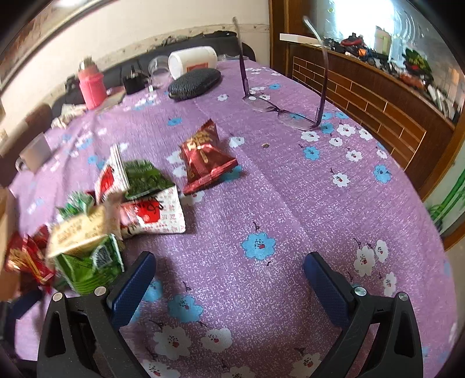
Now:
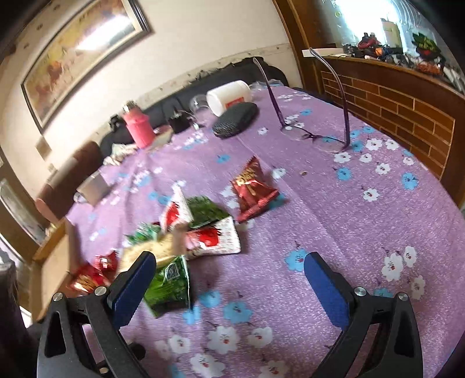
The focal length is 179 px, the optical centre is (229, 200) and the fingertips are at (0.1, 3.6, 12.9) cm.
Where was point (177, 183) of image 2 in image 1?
[118, 145]
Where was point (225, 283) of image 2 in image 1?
[168, 271]
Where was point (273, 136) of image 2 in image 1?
[234, 104]
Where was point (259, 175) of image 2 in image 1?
[215, 140]
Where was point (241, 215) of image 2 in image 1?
[189, 186]
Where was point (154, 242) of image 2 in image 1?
[84, 217]
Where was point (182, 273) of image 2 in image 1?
[115, 257]
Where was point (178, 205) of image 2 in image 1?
[113, 169]
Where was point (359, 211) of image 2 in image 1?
[328, 195]
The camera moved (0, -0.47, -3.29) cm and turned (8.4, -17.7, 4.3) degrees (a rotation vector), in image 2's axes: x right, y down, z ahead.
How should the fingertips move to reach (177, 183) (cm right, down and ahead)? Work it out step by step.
Same point in image 1: (118, 145)
Lens distortion: too large to triangulate
Estimated depth ≈ 29.4 cm
Right of the camera ≈ -8.9 cm
Down from the camera ≈ -3.0 cm
From the fingertips = (right, down, depth) - fingertips = (-8.9, -3.0, 29.4) - (0.1, 3.6, 12.9) = (-9.0, -6.6, 16.5) cm
Is that point where the fingertips would close? no
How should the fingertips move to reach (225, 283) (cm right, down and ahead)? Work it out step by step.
Same point in image 1: (168, 271)
Lens distortion: noticeable, but triangulation still works here
Corrected for the turn = (168, 271) rotated by (-8.4, 17.7, -4.3) degrees = (230, 301)
Parallax in y = 301 - 283 = 18 px
Pixels from centre = 301 - 200 = 101 px
Depth = (focal length × move down - pixels from centre × move ahead) / parallax = (179 × (-0.47) - 101 × (-3.29)) / 18 = (-84.13 - (-332.29)) / 18 = 248.16 / 18 = 13.8 cm
Right of the camera ≈ -0.4 cm
Down from the camera ≈ 7.0 cm
From the fingertips = (right, down, depth) - fingertips = (-0.4, 7.0, 13.8) - (0.1, 3.6, 12.9) = (-0.5, 3.4, 0.9) cm
Is that point where the fingertips would close? no
